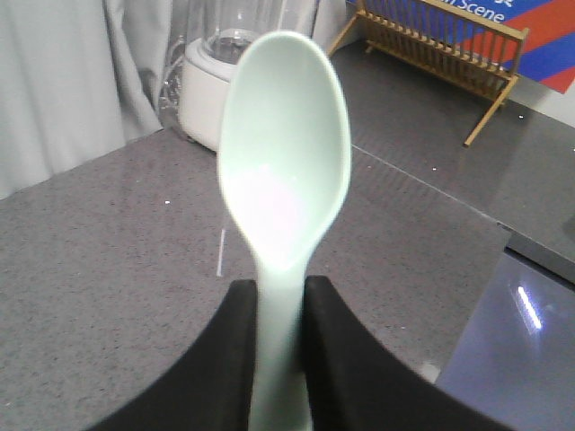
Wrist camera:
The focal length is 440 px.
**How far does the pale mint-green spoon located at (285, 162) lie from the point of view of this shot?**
Depth: 144 mm.

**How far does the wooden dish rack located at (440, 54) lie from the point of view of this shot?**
Depth: 1115 mm.

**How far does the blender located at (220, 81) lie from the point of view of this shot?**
Depth: 740 mm.

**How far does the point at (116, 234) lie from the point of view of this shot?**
Depth: 668 mm.

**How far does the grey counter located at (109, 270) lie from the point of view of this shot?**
Depth: 617 mm.

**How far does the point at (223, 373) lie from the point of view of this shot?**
Depth: 74 mm.

